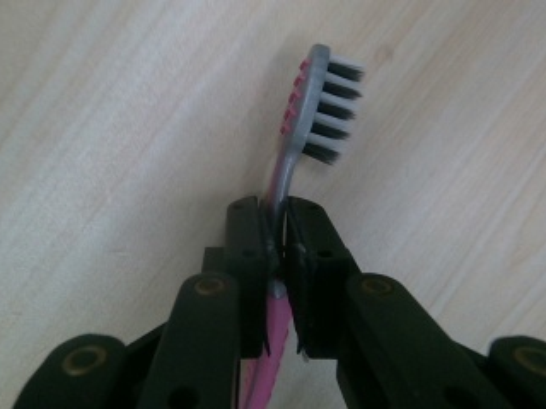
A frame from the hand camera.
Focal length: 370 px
Tell me the distance from the viewpoint to the surface at (473, 370). (in cm) Answer in JSON. -> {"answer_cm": 5.4}
In this image, which is closer: the surface at (253, 33) or the surface at (545, 256)? Answer in JSON. -> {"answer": "surface at (253, 33)"}
Give me the direct distance from the surface at (253, 33) to the surface at (285, 174). (in cm) Answer in JSON. -> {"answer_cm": 4.9}
